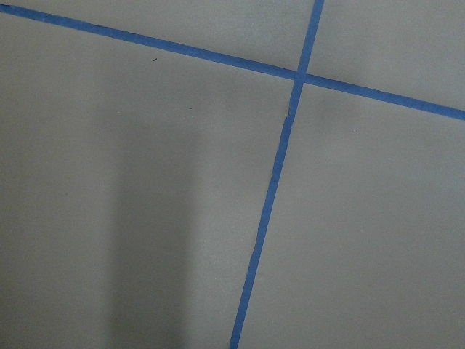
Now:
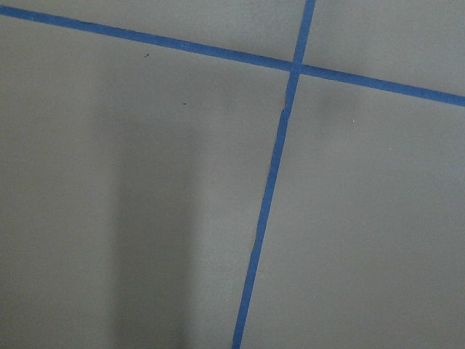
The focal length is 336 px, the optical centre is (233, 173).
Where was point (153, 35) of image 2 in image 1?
[162, 40]
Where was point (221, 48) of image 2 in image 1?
[228, 55]
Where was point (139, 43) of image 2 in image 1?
[148, 48]
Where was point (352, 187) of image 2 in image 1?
[352, 195]
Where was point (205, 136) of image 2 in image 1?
[209, 140]
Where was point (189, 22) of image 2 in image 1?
[198, 29]
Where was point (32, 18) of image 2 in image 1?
[43, 19]
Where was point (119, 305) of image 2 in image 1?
[119, 303]
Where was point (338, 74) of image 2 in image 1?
[341, 84]
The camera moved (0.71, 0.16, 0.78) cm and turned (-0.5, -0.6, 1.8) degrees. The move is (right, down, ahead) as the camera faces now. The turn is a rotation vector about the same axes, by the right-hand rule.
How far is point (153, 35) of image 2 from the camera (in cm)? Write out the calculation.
In image 1: (162, 40)
Lens distortion: small
Corrected for the turn = (162, 40) rotated by (0.5, 0.6, -1.8) degrees = (161, 39)
Shift in x = 161 - 153 = 8 px, too small to triangulate
Depth by eye ≈ 35.9 cm
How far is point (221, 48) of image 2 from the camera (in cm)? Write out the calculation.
In image 1: (228, 55)
Lens distortion: small
Corrected for the turn = (228, 55) rotated by (0.5, 0.6, -1.8) degrees = (228, 52)
Shift in x = 228 - 221 = 7 px, too small to triangulate
Depth by eye ≈ 35.9 cm
